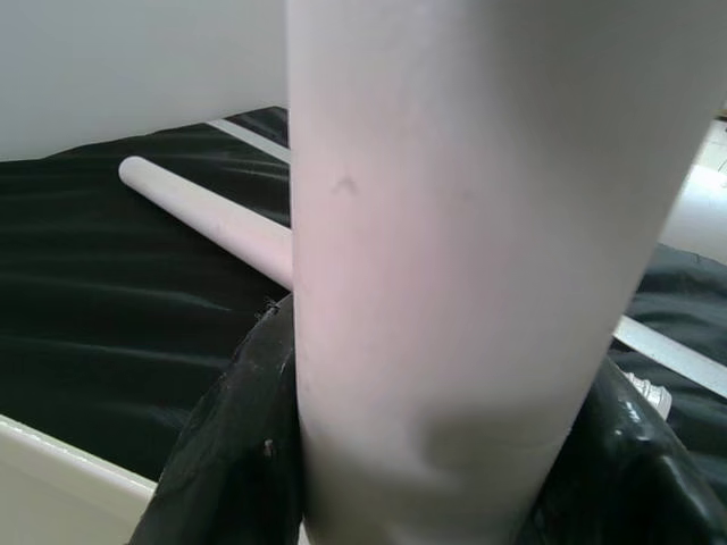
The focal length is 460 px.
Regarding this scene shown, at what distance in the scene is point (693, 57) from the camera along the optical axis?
40 millimetres

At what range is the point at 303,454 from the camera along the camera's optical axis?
0.065m

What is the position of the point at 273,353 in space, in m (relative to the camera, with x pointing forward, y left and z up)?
(0.066, 0.013, -0.012)

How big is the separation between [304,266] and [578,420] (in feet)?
0.135

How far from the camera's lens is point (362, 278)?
0.051 meters

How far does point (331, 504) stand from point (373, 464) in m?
0.013

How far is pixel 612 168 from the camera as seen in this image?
44mm

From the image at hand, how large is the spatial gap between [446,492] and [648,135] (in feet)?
0.151

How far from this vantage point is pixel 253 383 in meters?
0.062

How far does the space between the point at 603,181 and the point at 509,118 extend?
12mm

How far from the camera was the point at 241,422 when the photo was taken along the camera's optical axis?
0.057 m

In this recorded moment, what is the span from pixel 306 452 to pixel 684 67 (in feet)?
0.203

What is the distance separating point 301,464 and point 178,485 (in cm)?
1.7

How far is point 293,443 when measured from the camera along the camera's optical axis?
0.062 m

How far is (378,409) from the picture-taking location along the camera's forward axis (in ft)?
0.175

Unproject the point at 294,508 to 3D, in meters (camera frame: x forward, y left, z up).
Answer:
(0.064, 0.009, -0.034)

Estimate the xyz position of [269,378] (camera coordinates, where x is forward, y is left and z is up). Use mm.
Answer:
(62, 12, -15)

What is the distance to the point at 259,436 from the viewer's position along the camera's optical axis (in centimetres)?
5.6
